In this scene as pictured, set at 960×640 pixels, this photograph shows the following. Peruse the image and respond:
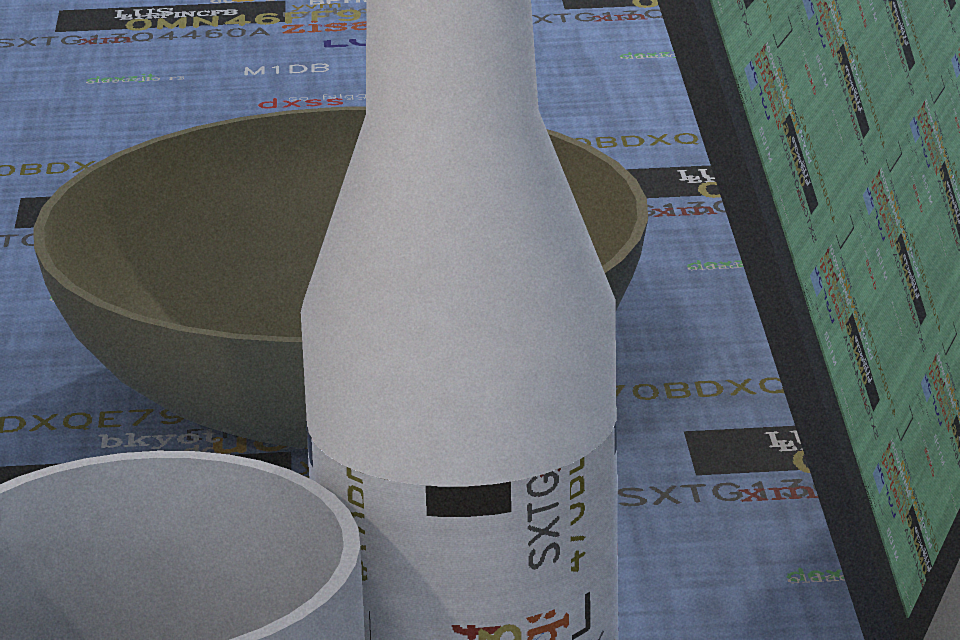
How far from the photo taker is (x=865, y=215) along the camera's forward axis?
0.71 meters

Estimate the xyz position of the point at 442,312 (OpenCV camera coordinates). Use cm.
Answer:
(-0.7, -0.1, 53.8)

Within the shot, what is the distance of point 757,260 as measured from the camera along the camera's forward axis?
0.65 meters

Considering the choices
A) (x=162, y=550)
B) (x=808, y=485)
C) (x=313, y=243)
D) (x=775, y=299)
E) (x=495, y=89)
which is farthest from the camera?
(x=313, y=243)

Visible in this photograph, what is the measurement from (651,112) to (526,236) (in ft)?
1.70

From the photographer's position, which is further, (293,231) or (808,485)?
(293,231)

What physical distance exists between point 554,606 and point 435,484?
0.04m

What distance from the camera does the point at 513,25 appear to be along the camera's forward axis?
533 mm

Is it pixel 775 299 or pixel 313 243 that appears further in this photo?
pixel 313 243

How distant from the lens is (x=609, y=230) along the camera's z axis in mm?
856

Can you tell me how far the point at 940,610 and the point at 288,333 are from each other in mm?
248

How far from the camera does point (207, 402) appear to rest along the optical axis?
0.78m

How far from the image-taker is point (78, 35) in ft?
3.75

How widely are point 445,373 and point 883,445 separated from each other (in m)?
0.18

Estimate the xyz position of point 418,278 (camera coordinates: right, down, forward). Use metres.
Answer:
(-0.011, -0.008, 0.539)

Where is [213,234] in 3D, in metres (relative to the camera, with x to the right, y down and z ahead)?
(-0.080, -0.026, 0.895)

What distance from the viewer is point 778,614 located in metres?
0.73

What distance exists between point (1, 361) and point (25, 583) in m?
0.31

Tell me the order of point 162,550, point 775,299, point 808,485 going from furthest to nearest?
point 808,485
point 775,299
point 162,550

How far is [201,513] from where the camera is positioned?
57.7 cm

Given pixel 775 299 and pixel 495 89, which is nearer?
pixel 495 89

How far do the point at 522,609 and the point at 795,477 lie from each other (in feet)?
0.81

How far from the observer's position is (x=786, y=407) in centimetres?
83.5
